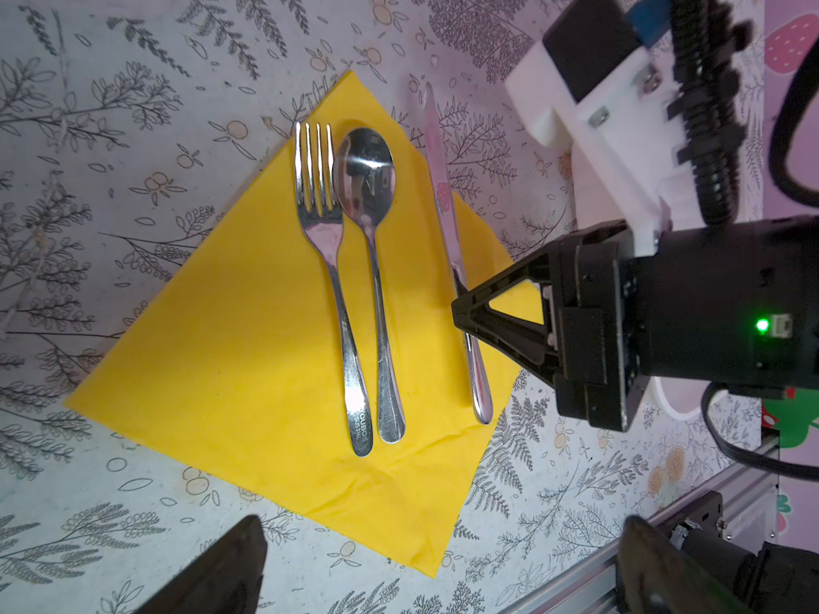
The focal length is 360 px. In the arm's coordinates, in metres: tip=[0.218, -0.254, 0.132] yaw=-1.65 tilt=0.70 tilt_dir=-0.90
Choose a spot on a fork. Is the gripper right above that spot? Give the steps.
Fork: at (328, 240)
Spot straight below the gripper: (322, 427)
Gap right in the image ≈ 0.003 m
Gap up in the image ≈ 0.094 m
Image right, in the arm's axes = (cos(yaw), sin(yaw)) = (cos(-1.65), sin(-1.65)) = (-0.079, -0.997)
Image up, in the arm's axes = (-sin(yaw), cos(yaw)) = (0.997, -0.079)
Move = gap right × image right + gap up × image up = 0.003 × (-0.079, -0.997) + 0.094 × (0.997, -0.079) = (0.093, -0.010) m
Goal = tip + move = (0.218, -0.254) + (0.093, -0.010) = (0.311, -0.264) m
Distance to move = √(0.093² + (-0.010)²) = 0.094 m
Lined up (within 0.02 m)? 0.094 ≥ 0.02, so no
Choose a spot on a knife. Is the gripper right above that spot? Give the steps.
Knife: at (449, 213)
Spot straight below the gripper: (322, 427)
Gap right in the image ≈ 0.080 m
Gap up in the image ≈ 0.119 m
Image right, in the arm's axes = (cos(yaw), sin(yaw)) = (cos(-1.65), sin(-1.65)) = (-0.079, -0.997)
Image up, in the arm's axes = (-sin(yaw), cos(yaw)) = (0.997, -0.079)
Move = gap right × image right + gap up × image up = 0.080 × (-0.079, -0.997) + 0.119 × (0.997, -0.079) = (0.112, -0.089) m
Goal = tip + move = (0.218, -0.254) + (0.112, -0.089) = (0.330, -0.343) m
Distance to move = √(0.112² + (-0.089)²) = 0.143 m
Lined up (within 0.02 m)? 0.143 ≥ 0.02, so no
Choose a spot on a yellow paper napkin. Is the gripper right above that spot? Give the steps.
Yellow paper napkin: at (234, 353)
Spot straight below the gripper: (322, 427)
Gap right in the image ≈ -0.041 m
Gap up in the image ≈ 0.039 m
Image right, in the arm's axes = (cos(yaw), sin(yaw)) = (cos(-1.65), sin(-1.65)) = (-0.079, -0.997)
Image up, in the arm's axes = (-sin(yaw), cos(yaw)) = (0.997, -0.079)
Move = gap right × image right + gap up × image up = -0.041 × (-0.079, -0.997) + 0.039 × (0.997, -0.079) = (0.042, 0.038) m
Goal = tip + move = (0.218, -0.254) + (0.042, 0.038) = (0.260, -0.216) m
Distance to move = √(0.042² + 0.038²) = 0.057 m
Lined up (within 0.02 m)? 0.057 ≥ 0.02, so no
